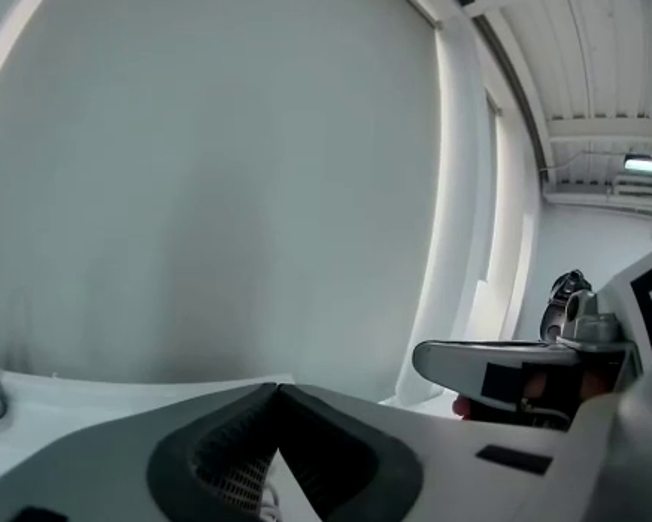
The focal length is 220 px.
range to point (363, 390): 863 millimeters
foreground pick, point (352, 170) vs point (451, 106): point (352, 170)
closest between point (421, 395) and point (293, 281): point (293, 281)
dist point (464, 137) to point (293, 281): 1041 millimeters
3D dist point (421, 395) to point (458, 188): 960 millimeters
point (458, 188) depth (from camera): 969 millimeters
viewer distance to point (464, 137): 950 millimeters
